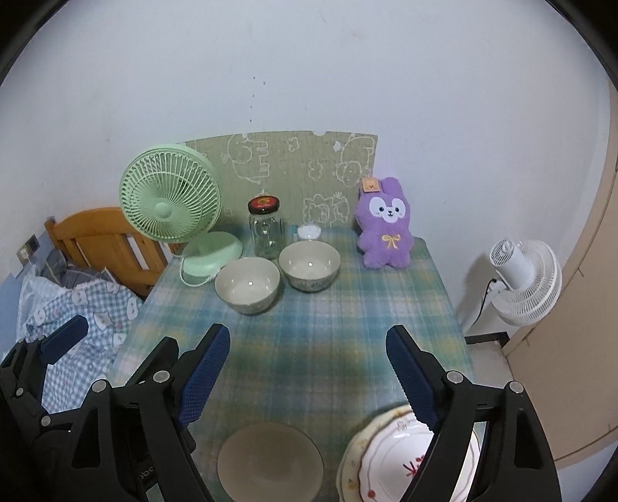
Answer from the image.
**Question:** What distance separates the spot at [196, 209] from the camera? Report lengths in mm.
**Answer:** 395 millimeters

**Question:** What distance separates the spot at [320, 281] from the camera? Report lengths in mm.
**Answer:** 441 millimeters

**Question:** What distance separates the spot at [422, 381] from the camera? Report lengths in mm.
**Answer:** 74 millimeters

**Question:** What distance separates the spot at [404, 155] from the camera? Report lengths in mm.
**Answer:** 518 millimeters

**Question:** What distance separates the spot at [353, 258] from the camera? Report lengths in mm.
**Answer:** 581 millimeters

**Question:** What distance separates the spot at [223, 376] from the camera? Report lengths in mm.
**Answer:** 355 millimeters

